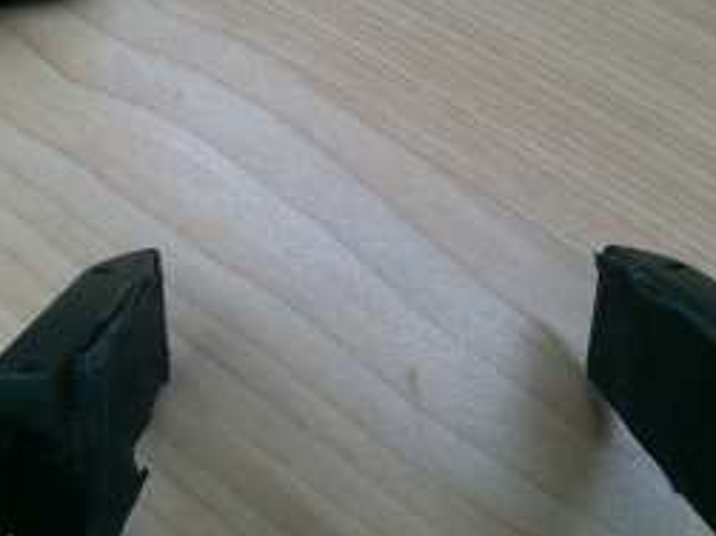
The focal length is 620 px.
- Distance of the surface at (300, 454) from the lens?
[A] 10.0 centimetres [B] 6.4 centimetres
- A
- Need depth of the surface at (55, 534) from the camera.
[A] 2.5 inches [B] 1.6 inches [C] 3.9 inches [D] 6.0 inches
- A
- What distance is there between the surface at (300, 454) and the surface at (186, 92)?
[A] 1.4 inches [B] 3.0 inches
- B
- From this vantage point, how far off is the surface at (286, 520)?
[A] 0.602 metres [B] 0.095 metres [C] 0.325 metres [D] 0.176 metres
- B
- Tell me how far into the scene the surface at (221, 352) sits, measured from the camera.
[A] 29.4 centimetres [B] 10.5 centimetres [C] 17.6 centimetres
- B
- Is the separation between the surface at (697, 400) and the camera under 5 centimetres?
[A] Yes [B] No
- B
